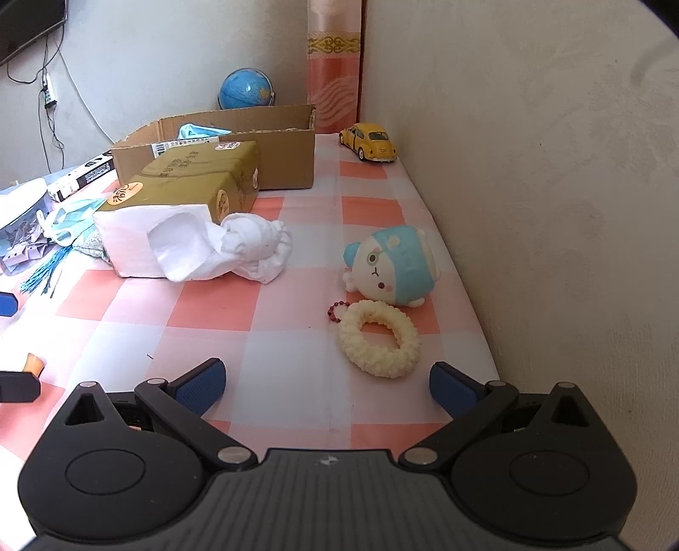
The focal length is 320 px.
<question>What distance separates pixel [462, 162] from the camera? Measure in meters. Round it. Tell me briefly.</question>
<answer>0.22m.</answer>
<question>How far are pixel [167, 95] and pixel [372, 102] from each other? Measure in meters. Round it. Tell me briefly.</question>
<answer>Close to 0.99m.</answer>
<question>How far is pixel [572, 160] from pixel [462, 162]? Measure in meters. Round it. Tell me briefly.</question>
<answer>About 0.13m apart.</answer>
<question>Compared to pixel [158, 384], how much farther from the lens is pixel [380, 141]? Measure in meters. Round it. Tell me briefly.</question>
<answer>By about 0.28m.</answer>
<question>Which one is deeper in the image, pixel [241, 411] or pixel [372, 102]? Tell me briefly.</question>
<answer>Pixel [372, 102] sits farther back.</answer>
<question>Work out how far pixel [167, 95] is from the camera's viewpoint. Measure in meters. Round it. Tell me briefly.</question>
<answer>It's 1.03m away.</answer>
<question>What's the distance to pixel [572, 160] from the camera position? Measure in meters. Round it. Tell me briefly.</question>
<answer>That's 0.10m.</answer>
<question>Measure the straight-line distance from pixel [380, 141] to pixel [241, 411]. Measure in meters. Round it. Tell me briefly.</question>
<answer>The distance is about 0.36m.</answer>
